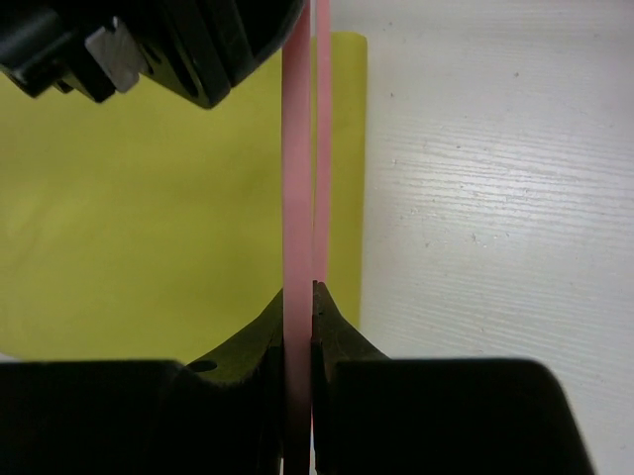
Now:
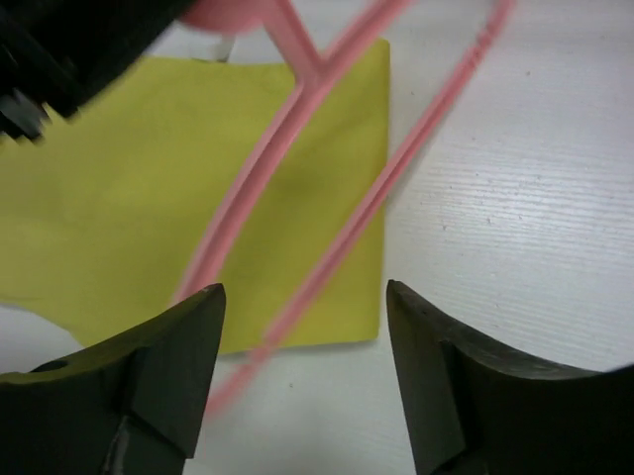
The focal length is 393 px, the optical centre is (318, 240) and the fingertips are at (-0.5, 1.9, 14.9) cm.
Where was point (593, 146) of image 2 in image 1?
[584, 158]
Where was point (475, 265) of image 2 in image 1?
[459, 285]
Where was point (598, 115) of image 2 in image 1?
[590, 123]
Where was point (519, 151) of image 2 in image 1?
[506, 162]
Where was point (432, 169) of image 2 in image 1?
[414, 180]
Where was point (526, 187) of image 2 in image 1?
[513, 201]
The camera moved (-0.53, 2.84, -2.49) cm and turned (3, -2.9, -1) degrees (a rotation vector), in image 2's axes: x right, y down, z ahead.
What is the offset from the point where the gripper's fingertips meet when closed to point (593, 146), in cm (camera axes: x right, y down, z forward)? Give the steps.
Match in image 1: (584, 158)
Lens distortion: small
Corrected for the turn = (584, 158) rotated by (-3, 2.9, 1) degrees = (613, 182)
Disparity in y = 182 - 146 = 36 px
Pixels from centre = 182 - 240 = -58 px
Depth = (focal length * move down - pixels from centre * move ahead) / disparity = (393 * 2.84 - (-58) * (-2.49)) / 36 = (1116.12 - 144.42) / 36 = 971.7 / 36 = 27.0 cm
Right of the camera: about 19.1 cm
Down from the camera: about -6.6 cm
Offset = (right, down, depth) - fingertips = (19.1, -6.6, 27.0) - (-0.5, 1.9, 14.9) = (19.6, -8.5, 12.1) cm
If I closed now, would that point be between the fingertips? no
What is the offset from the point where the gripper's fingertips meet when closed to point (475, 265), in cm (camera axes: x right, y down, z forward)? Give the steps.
Match in image 1: (459, 285)
Lens distortion: small
Corrected for the turn = (459, 285) rotated by (-3, 2.9, 1) degrees = (482, 310)
Disparity in y = 310 - 265 = 45 px
Pixels from centre = 310 - 240 = 70 px
Depth = (focal length * move down - pixels from centre * move ahead) / disparity = (393 * 2.84 - 70 * (-2.49)) / 45 = (1116.12 - (-174.3)) / 45 = 1290.42 / 45 = 28.7 cm
Right of the camera = (x - centre x) * depth / focal length = (475 - 318) * 28.7 / 393 = 11.5 cm
Down from the camera = (y - centre y) * depth / focal length = (265 - 240) * 28.7 / 393 = 1.8 cm
Offset = (right, down, depth) - fingertips = (11.5, 1.8, 28.7) - (-0.5, 1.9, 14.9) = (12.0, -0.1, 13.8) cm
If I closed now, would that point be between the fingertips? no
